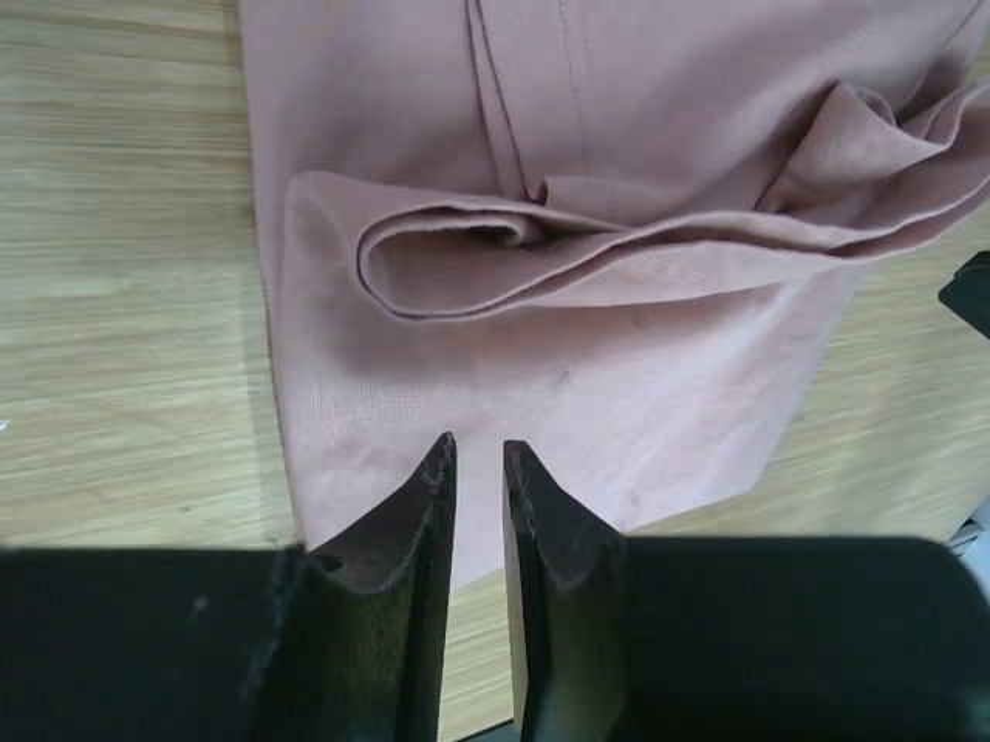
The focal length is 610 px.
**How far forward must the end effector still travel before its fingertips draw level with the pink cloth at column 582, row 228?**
around 0.039 metres

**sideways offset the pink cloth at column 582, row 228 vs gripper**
right 0.024 metres

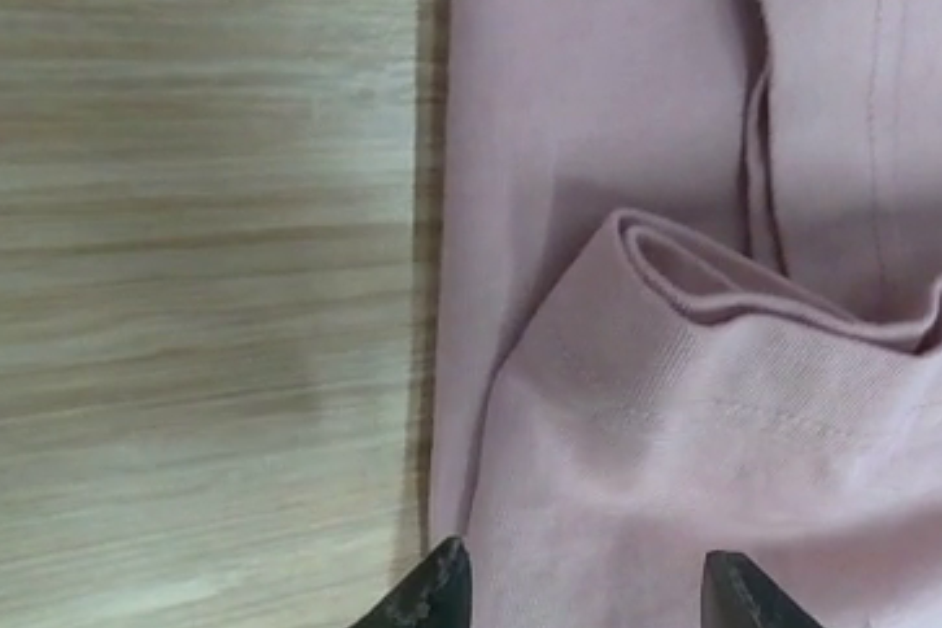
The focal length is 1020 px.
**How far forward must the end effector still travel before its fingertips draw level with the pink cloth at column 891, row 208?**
around 0.064 metres

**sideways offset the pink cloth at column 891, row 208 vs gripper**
right 0.053 metres

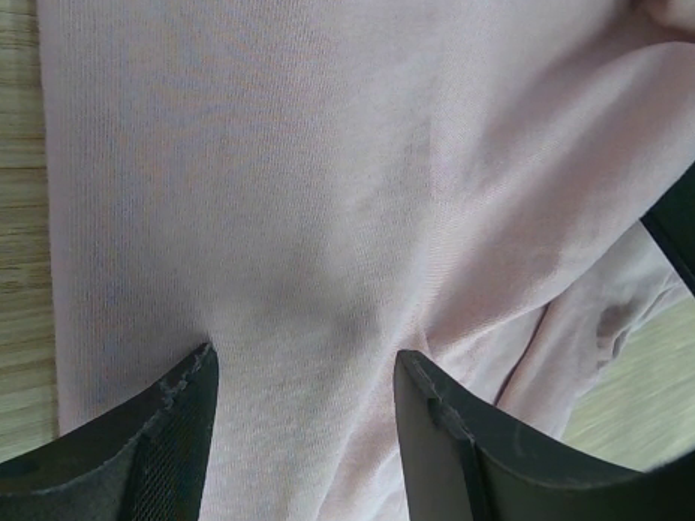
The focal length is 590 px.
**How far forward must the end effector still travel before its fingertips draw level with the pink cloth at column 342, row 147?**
around 0.036 metres

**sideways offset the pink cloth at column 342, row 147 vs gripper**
right 0.009 metres

